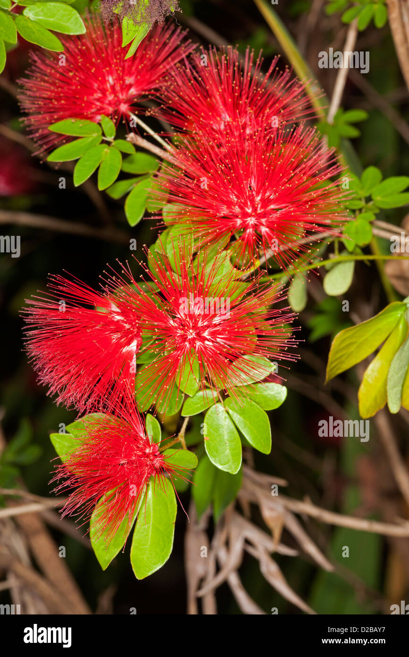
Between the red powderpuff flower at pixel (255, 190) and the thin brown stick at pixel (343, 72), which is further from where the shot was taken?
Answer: thin brown stick
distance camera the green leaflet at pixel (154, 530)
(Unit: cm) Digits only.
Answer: 26.5
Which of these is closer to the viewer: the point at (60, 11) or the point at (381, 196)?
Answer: point at (60, 11)
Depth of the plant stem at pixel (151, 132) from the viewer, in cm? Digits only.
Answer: 29.0
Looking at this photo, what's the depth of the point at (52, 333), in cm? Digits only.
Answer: 27.7
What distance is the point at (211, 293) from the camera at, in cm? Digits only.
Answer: 26.6
